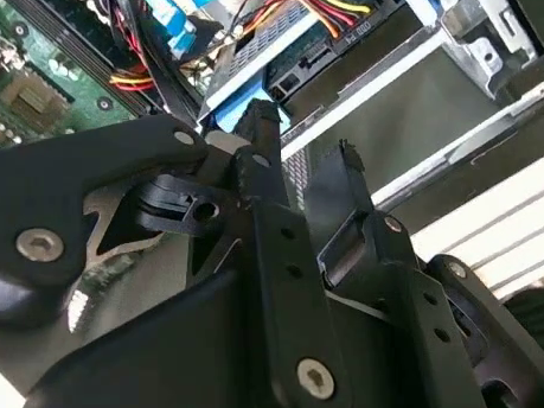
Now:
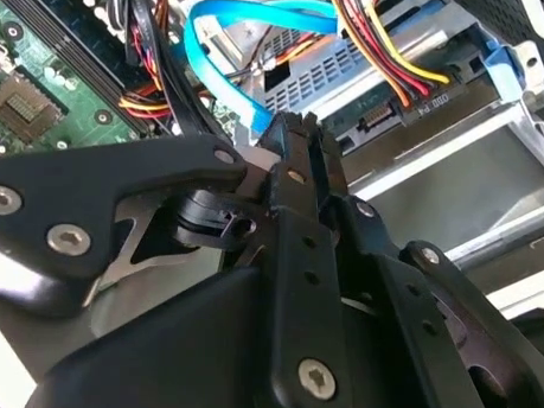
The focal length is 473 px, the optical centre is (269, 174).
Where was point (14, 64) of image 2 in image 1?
[23, 60]
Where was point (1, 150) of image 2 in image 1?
[17, 140]
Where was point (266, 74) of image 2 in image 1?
[237, 43]
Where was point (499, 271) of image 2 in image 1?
[448, 192]
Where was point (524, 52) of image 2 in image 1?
out of view
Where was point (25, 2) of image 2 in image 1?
[27, 2]
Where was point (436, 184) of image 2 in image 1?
[404, 133]
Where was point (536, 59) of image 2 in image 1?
out of view
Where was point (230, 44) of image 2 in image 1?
hidden
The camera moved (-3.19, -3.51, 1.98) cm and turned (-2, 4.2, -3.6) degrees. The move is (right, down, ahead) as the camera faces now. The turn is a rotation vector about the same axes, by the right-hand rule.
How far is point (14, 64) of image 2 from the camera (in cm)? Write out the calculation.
Same point in image 1: (23, 60)
Lens distortion: small
Corrected for the turn = (23, 60) rotated by (2, -4.2, 3.6) degrees = (-17, 20)
Parallax in y = 20 − 64 = -44 px
Pixels from centre = 20 − 174 = -154 px
Depth = (focal length × move down − pixels from centre × move ahead) ÷ parallax = (473 × (-3.51) − (-154) × 1.98) ÷ (-44) = (-1660.23 − (-304.92)) ÷ (-44) = -1355.31 ÷ (-44) = 30.8 cm
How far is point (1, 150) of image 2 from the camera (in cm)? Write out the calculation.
Same point in image 1: (17, 140)
Lens distortion: small
Corrected for the turn = (17, 140) rotated by (2, -4.2, 3.6) degrees = (-27, 104)
Parallax in y = 104 − 150 = -46 px
Pixels from centre = 104 − 174 = -70 px
Depth = (focal length × move down − pixels from centre × move ahead) ÷ parallax = (473 × (-3.51) − (-70) × 1.98) ÷ (-46) = (-1660.23 − (-138.6)) ÷ (-46) = -1521.63 ÷ (-46) = 33.1 cm
